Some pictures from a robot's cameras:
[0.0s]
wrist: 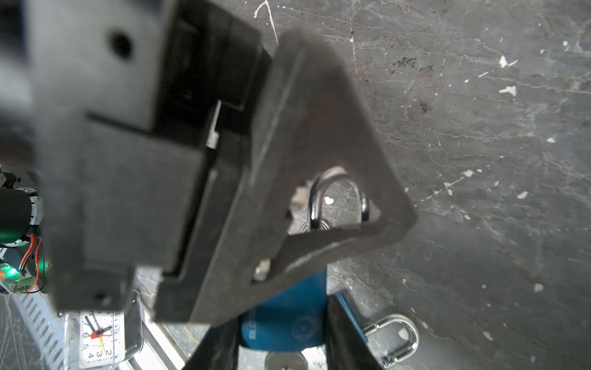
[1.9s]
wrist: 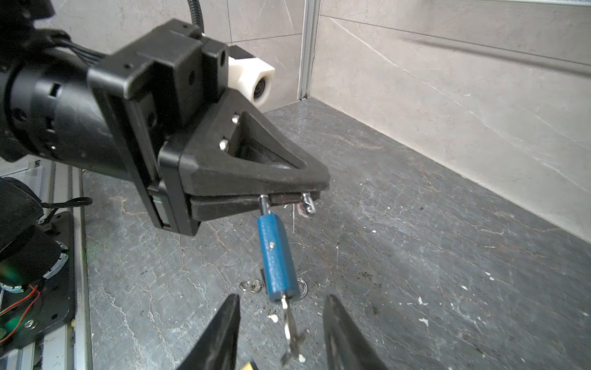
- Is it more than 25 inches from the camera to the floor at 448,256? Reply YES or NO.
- NO
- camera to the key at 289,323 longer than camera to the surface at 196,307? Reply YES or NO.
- NO
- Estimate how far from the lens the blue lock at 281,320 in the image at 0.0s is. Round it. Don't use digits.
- three inches
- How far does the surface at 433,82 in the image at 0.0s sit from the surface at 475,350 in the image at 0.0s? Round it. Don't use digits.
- eight inches
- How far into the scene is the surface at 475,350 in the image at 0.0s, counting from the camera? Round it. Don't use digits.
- six inches
